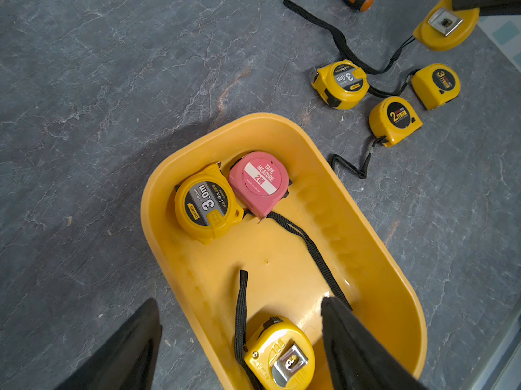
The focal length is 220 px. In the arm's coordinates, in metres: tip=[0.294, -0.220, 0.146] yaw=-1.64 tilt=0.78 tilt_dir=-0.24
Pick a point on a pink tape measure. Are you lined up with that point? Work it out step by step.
Pink tape measure: pixel (258, 176)
Spot straight below the gripper: (216, 283)
Error right in the image ≈ 0.039 m
Error up in the image ≈ 0.100 m
Image right, in the arm's axes = (cos(yaw), sin(yaw)) = (cos(-1.64), sin(-1.64)) = (-0.069, -0.998)
Image up, in the arm's axes = (-sin(yaw), cos(yaw)) = (0.998, -0.069)
Move = error right * image right + error up * image up = 0.039 * (-0.069, -0.998) + 0.100 * (0.998, -0.069) = (0.097, -0.046) m
New position = tip + move = (0.294, -0.220) + (0.097, -0.046) = (0.391, -0.266) m
Distance to move = sqrt(0.097^2 + (-0.046)^2) = 0.107 m
Lined up (within 0.02 m)? 0.107 >= 0.02, so no
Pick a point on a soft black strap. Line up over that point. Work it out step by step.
Soft black strap: pixel (288, 225)
Spot straight below the gripper: (216, 283)
Error right in the image ≈ 0.077 m
Error up in the image ≈ 0.056 m
Image right, in the arm's axes = (cos(yaw), sin(yaw)) = (cos(-1.64), sin(-1.64)) = (-0.069, -0.998)
Image up, in the arm's axes = (-sin(yaw), cos(yaw)) = (0.998, -0.069)
Move = error right * image right + error up * image up = 0.077 * (-0.069, -0.998) + 0.056 * (0.998, -0.069) = (0.051, -0.081) m
New position = tip + move = (0.294, -0.220) + (0.051, -0.081) = (0.345, -0.301) m
Distance to move = sqrt(0.051^2 + (-0.081)^2) = 0.096 m
Lined up before the move (within 0.02 m)? 0.096 >= 0.02, so no
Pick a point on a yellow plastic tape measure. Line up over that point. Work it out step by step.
Yellow plastic tape measure: pixel (207, 210)
Spot straight below the gripper: (216, 283)
Error right in the image ≈ -0.012 m
Error up in the image ≈ 0.063 m
Image right, in the arm's axes = (cos(yaw), sin(yaw)) = (cos(-1.64), sin(-1.64)) = (-0.069, -0.998)
Image up, in the arm's axes = (-sin(yaw), cos(yaw)) = (0.998, -0.069)
Move = error right * image right + error up * image up = -0.012 * (-0.069, -0.998) + 0.063 * (0.998, -0.069) = (0.064, 0.008) m
New position = tip + move = (0.294, -0.220) + (0.064, 0.008) = (0.358, -0.212) m
Distance to move = sqrt(0.064^2 + 0.008^2) = 0.064 m
Lined up before the move (within 0.02 m)? 0.064 >= 0.02, so no
